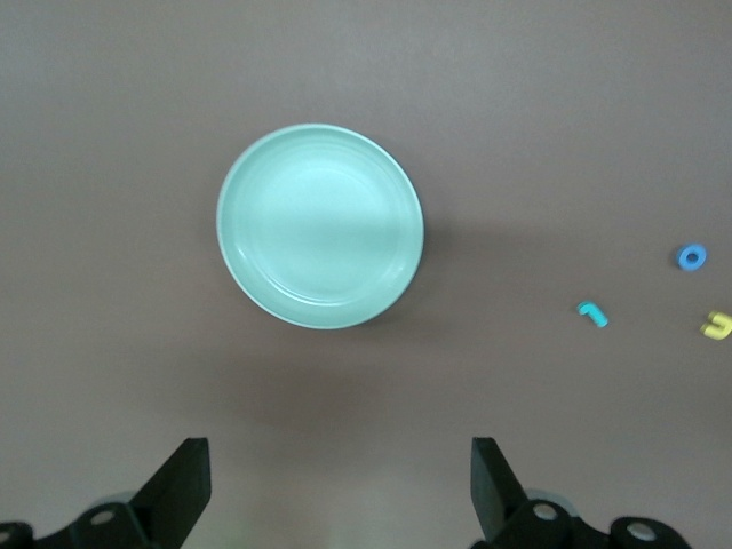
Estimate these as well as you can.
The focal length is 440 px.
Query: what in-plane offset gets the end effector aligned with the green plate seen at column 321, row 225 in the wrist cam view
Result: Left by 3.7 cm; up by 9.1 cm.
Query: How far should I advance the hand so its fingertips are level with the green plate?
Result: 28.6 cm.
